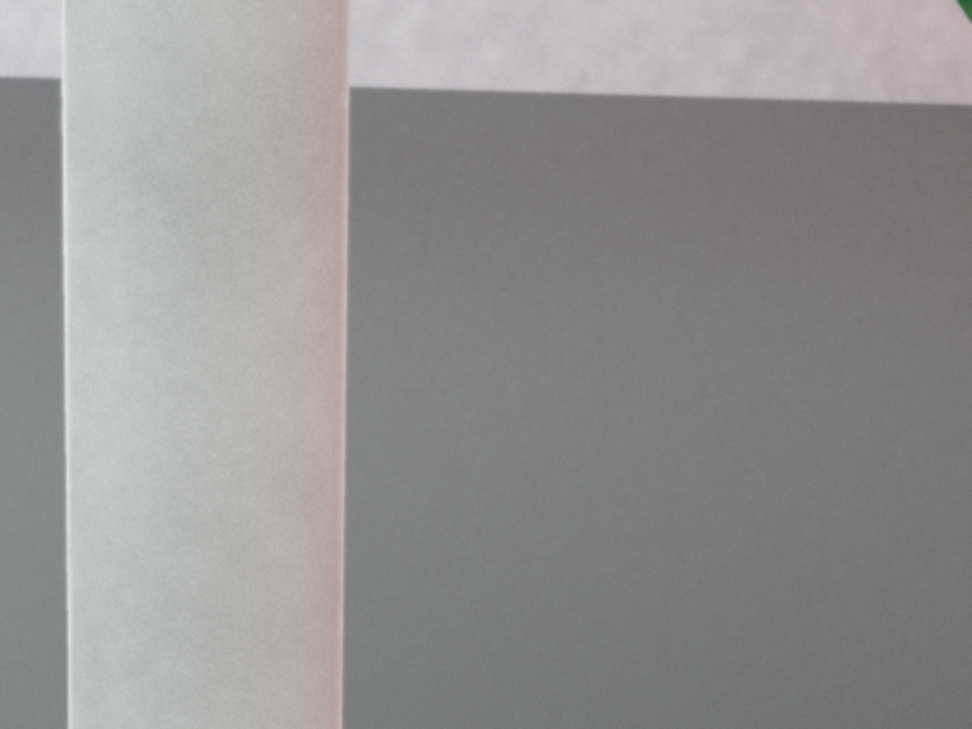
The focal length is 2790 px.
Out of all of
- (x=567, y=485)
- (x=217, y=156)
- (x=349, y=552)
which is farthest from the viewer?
(x=567, y=485)

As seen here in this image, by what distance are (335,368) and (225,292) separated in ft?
0.09

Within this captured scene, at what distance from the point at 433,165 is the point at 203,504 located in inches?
116.96

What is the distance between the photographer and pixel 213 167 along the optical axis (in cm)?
44.0

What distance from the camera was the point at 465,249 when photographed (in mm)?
2679

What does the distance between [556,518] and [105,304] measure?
114.8cm

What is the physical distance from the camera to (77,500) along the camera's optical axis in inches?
18.22

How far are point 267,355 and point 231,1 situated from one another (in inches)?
2.25

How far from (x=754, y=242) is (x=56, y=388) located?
3.768ft

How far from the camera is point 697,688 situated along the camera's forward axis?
4.170 ft

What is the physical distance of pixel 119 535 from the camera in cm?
45.6

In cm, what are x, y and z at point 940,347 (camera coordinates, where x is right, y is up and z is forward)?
(36.9, 1.4, 227.2)

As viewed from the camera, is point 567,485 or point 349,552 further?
point 567,485

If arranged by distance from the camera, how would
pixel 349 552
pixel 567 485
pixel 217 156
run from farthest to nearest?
1. pixel 567 485
2. pixel 349 552
3. pixel 217 156

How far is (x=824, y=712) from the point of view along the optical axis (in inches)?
49.10

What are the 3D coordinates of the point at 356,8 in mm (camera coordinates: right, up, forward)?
(-208, 574, 4505)

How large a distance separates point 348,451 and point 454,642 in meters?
0.42

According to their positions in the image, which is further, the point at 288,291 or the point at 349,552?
the point at 349,552

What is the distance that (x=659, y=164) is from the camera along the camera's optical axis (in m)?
3.60

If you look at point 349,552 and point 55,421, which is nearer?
point 349,552

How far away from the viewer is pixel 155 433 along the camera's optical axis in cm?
45.0

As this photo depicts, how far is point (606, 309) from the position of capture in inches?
93.21

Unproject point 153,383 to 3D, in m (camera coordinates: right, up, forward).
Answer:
(-0.053, -0.003, 0.448)
